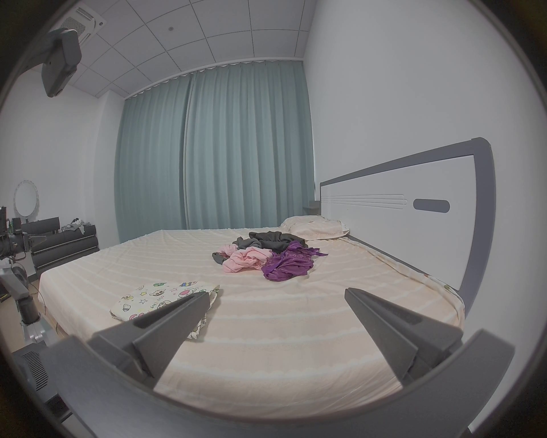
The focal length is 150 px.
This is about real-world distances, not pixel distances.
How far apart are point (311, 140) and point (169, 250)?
197.4 cm

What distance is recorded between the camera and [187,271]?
0.584 metres

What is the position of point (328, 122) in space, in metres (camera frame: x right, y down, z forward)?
(0.534, -0.940, 1.225)

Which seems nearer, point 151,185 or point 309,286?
point 309,286

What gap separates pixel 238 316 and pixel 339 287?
333 mm

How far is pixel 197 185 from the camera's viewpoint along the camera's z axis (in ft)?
5.964

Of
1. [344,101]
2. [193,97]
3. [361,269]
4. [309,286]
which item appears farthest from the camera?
[193,97]

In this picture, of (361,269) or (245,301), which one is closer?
(245,301)

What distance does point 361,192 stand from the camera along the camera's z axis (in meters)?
0.800

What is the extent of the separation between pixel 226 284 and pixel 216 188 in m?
1.584

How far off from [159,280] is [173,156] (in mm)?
1949

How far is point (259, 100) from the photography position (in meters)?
1.698

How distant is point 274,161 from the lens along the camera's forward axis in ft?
5.993

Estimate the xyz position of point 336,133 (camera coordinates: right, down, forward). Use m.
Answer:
(0.539, -0.734, 1.097)

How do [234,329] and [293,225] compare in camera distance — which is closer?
[234,329]

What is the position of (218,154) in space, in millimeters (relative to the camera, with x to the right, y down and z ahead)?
(-712, -853, 1776)

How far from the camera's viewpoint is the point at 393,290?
1.228 ft

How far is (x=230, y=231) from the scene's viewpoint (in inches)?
55.04

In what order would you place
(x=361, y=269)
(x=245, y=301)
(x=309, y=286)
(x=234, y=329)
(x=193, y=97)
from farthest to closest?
(x=193, y=97), (x=361, y=269), (x=309, y=286), (x=245, y=301), (x=234, y=329)

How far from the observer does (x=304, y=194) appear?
6.359ft

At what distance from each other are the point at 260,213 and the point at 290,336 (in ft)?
5.448

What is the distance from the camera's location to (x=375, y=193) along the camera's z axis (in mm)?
667

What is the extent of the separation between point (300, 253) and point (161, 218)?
213.2cm
